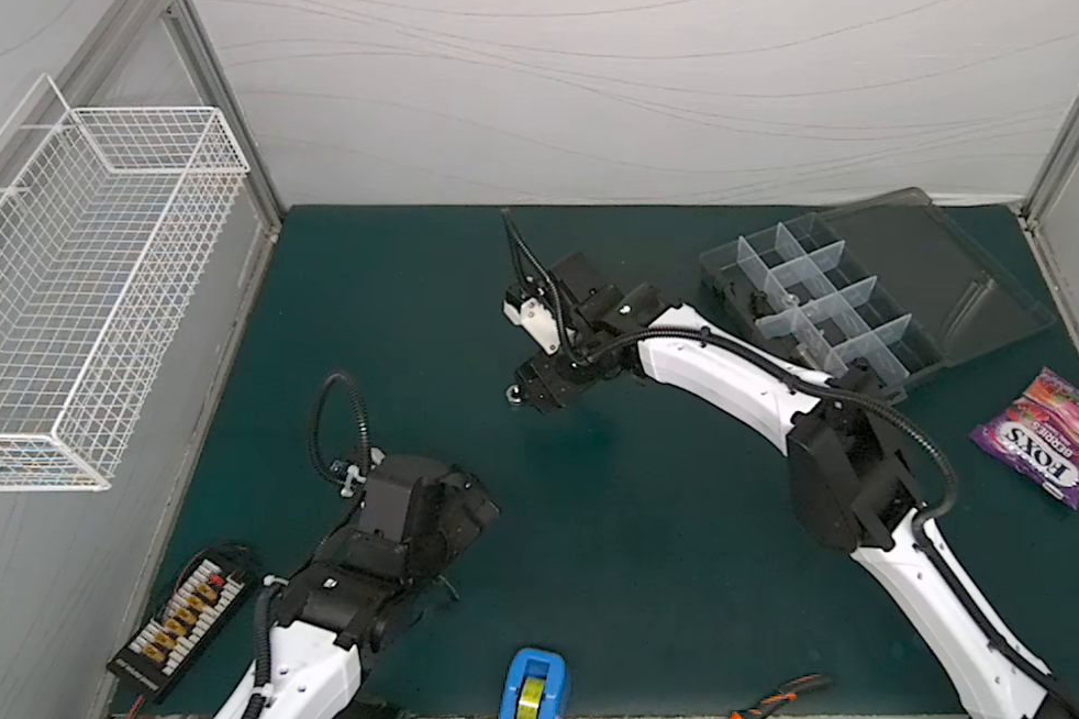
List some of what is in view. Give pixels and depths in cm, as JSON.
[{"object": "clear compartment organizer box", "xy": [893, 288], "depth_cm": 109.9}, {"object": "screwdriver bit set case", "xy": [211, 579], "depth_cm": 86.5}, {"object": "pink Fox's candy bag", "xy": [1059, 439], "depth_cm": 96.6}]
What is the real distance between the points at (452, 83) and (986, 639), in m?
0.887
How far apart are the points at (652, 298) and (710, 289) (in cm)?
36.1
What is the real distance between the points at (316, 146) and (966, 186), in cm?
98.9
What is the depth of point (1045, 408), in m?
0.992
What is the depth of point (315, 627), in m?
0.562
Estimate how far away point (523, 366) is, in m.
0.912
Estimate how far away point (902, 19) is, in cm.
102.0
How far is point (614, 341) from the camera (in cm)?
74.4
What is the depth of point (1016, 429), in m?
0.973
